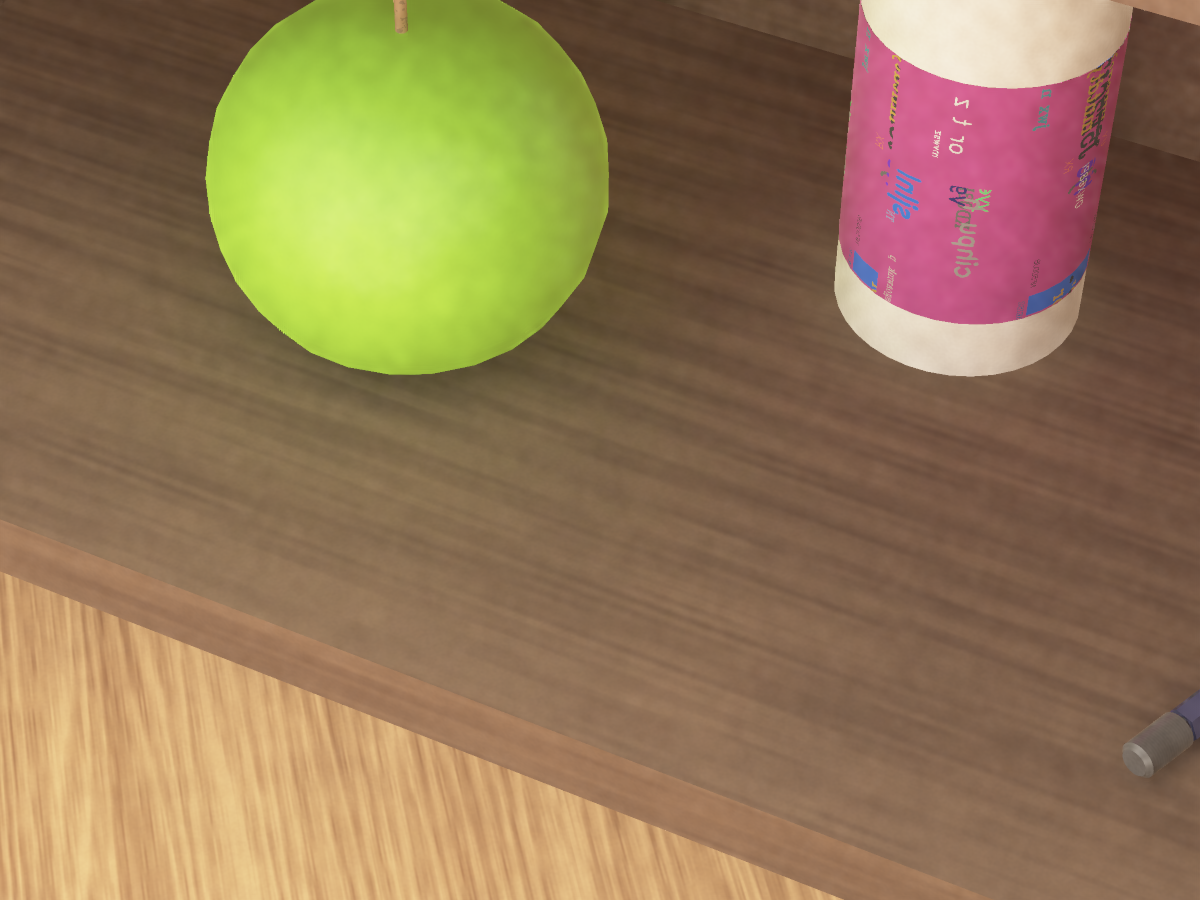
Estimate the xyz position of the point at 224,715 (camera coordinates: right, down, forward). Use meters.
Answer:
(-0.073, 0.052, 0.558)

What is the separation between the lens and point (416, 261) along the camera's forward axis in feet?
1.80

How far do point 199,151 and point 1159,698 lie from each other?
251 millimetres

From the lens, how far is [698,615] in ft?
1.82

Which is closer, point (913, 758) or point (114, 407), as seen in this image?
point (913, 758)

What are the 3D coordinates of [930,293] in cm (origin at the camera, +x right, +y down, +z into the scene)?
(6.7, -3.2, 58.6)

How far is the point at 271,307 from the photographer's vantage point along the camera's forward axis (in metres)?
0.57

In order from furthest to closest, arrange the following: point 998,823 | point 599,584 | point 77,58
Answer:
1. point 77,58
2. point 599,584
3. point 998,823

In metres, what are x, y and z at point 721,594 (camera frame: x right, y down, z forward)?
(0.024, 0.028, 0.558)

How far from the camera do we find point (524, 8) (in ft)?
2.25

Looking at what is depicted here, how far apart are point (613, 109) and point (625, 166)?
20 millimetres

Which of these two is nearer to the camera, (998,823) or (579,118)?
(998,823)

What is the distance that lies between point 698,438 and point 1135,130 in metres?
0.14

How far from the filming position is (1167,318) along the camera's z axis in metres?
0.61

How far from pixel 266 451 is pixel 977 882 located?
171 millimetres

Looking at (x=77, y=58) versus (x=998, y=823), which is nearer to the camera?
(x=998, y=823)

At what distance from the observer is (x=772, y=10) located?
2.215 feet

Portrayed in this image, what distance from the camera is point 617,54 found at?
2.213ft

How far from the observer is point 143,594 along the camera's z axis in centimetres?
56.5

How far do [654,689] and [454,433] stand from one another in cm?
7.8

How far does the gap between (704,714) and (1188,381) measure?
0.14 meters

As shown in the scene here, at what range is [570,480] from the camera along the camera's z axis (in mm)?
579

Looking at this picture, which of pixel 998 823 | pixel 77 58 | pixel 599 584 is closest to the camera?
pixel 998 823
